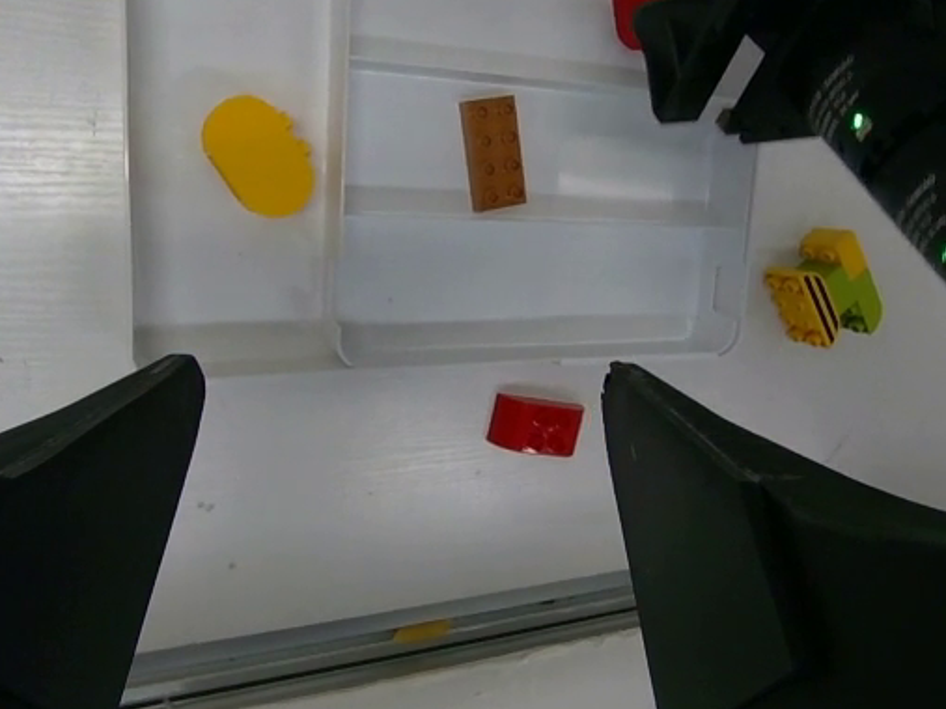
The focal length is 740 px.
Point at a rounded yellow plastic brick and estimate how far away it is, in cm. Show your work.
Location: (256, 150)
Edge pixels: (225, 101), (298, 211)
Apparent span = √((298 − 225)² + (211 − 101)²) = 132 px
Real span ≈ 6.3 cm
Distance = focal length × real span / apparent span = 740 × 6.3 / 132 = 35.3 cm
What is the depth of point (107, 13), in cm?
35.4
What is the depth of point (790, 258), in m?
0.530
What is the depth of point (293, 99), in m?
0.389
